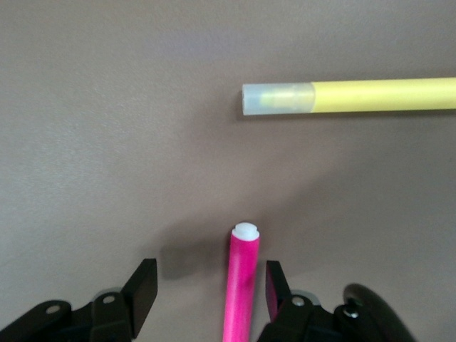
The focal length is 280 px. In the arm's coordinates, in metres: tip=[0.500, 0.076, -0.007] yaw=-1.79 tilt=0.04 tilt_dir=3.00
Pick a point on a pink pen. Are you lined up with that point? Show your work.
Pink pen: pixel (244, 244)
Spot straight below the gripper: (211, 271)
Gap right in the image ≈ 0.019 m
Gap up in the image ≈ 0.023 m
Image right, in the arm's axes = (cos(yaw), sin(yaw)) = (cos(-1.79), sin(-1.79)) = (-0.217, -0.976)
Image up, in the arm's axes = (-sin(yaw), cos(yaw)) = (0.976, -0.217)
Move = gap right * image right + gap up * image up = 0.019 * (-0.217, -0.976) + 0.023 * (0.976, -0.217) = (0.018, -0.024) m
New position = tip + move = (0.500, 0.076) + (0.018, -0.024) = (0.518, 0.052) m
Length of the move = sqrt(0.018^2 + (-0.024)^2) = 0.030 m
Lined up (within 0.02 m)? 0.030 >= 0.02, so no
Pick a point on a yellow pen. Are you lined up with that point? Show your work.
Yellow pen: pixel (422, 94)
Spot straight below the gripper: (211, 271)
Gap right in the image ≈ 0.112 m
Gap up in the image ≈ 0.102 m
Image right, in the arm's axes = (cos(yaw), sin(yaw)) = (cos(-1.79), sin(-1.79)) = (-0.217, -0.976)
Image up, in the arm's axes = (-sin(yaw), cos(yaw)) = (0.976, -0.217)
Move = gap right * image right + gap up * image up = 0.112 * (-0.217, -0.976) + 0.102 * (0.976, -0.217) = (0.075, -0.131) m
New position = tip + move = (0.500, 0.076) + (0.075, -0.131) = (0.575, -0.055) m
Length of the move = sqrt(0.075^2 + (-0.131)^2) = 0.151 m
Lined up (within 0.02 m)? 0.151 >= 0.02, so no
